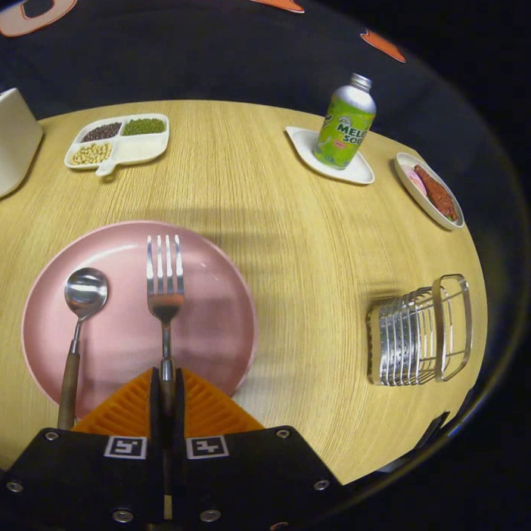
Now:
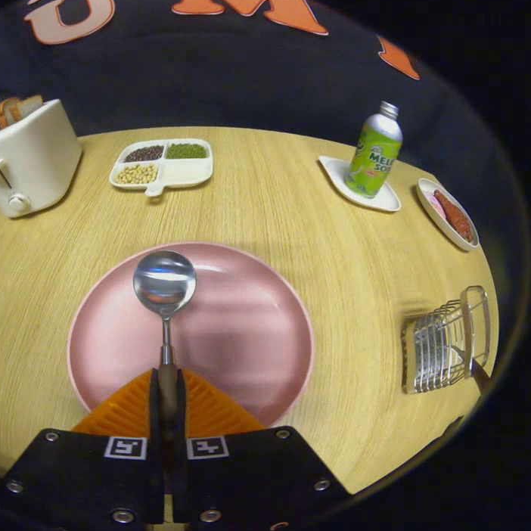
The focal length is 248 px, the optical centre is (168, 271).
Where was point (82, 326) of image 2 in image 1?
[34, 311]
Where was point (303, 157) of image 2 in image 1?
[269, 128]
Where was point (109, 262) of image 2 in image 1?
[61, 244]
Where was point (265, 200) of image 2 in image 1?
[220, 173]
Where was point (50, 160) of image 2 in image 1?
[5, 150]
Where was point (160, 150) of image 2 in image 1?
[118, 127]
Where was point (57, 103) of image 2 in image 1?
[14, 92]
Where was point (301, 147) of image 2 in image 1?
[268, 118]
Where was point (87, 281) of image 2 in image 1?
[42, 266]
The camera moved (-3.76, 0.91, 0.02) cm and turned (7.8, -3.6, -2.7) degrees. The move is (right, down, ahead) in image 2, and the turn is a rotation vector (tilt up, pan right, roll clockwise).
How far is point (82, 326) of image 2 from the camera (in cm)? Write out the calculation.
Match in image 1: (34, 311)
Lens distortion: too large to triangulate
Estimated depth ≈ 20.0 cm
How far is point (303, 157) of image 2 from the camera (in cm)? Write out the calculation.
Match in image 1: (269, 128)
Lens distortion: too large to triangulate
Estimated depth ≈ 35.7 cm
